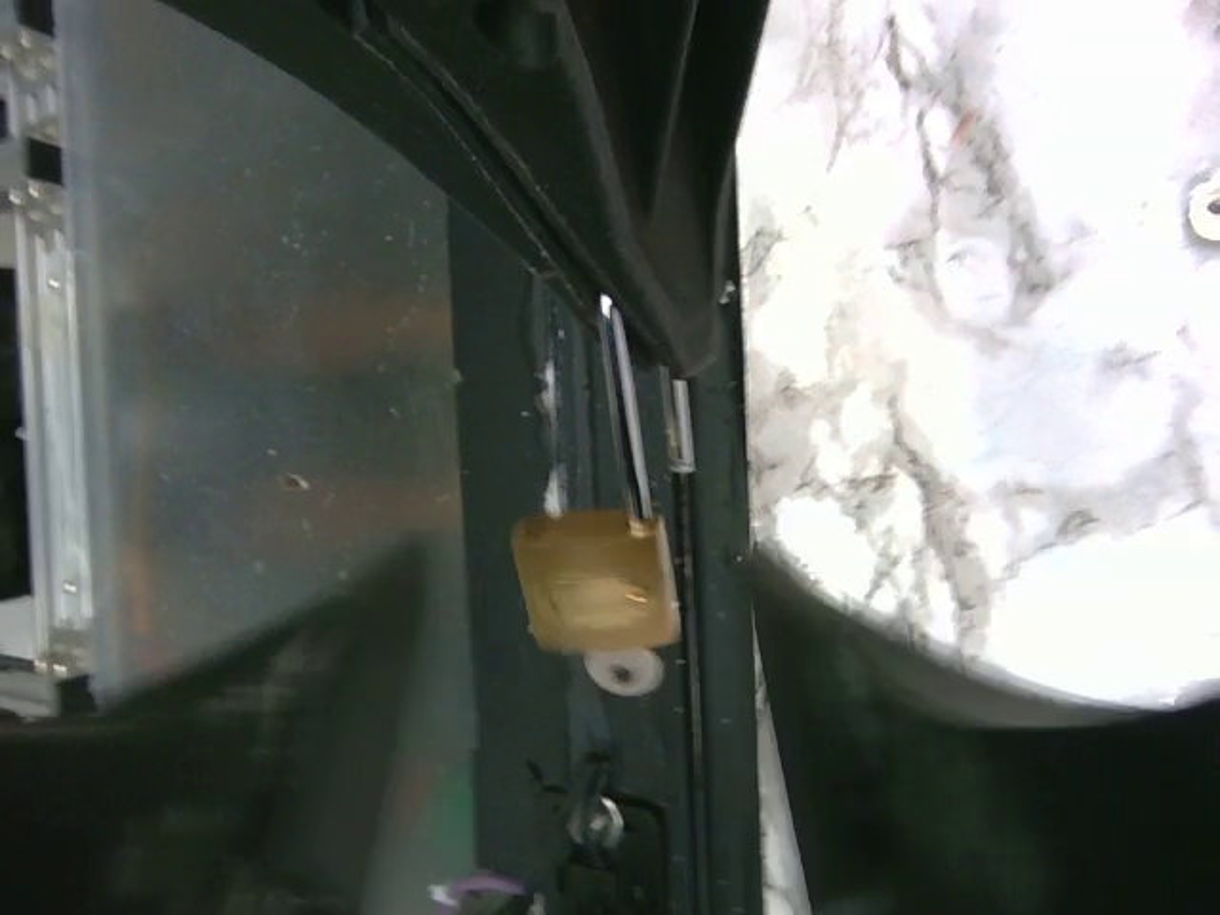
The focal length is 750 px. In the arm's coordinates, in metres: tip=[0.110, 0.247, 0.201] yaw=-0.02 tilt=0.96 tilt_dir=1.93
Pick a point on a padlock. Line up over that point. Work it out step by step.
Padlock: at (595, 570)
Where the gripper would land: (584, 560)
Gap right in the picture ≈ 0.004 m
Gap up in the picture ≈ -0.001 m
Picture right, in the arm's axes = (cos(yaw), sin(yaw)) = (cos(-0.02), sin(-0.02)) = (1.000, -0.020)
Picture up, in the arm's axes = (-sin(yaw), cos(yaw)) = (0.020, 1.000)
Move = gap right × picture right + gap up × picture up = 0.004 × (1.000, -0.020) + (-0.001) × (0.020, 1.000) = (0.004, -0.001) m
Goal = tip + move = (0.110, 0.247) + (0.004, -0.001) = (0.114, 0.246) m
Length of the move = √(0.004² + (-0.001)²) = 0.004 m
Lined up before moving (within 0.02 m)? 0.004 < 0.02, so yes
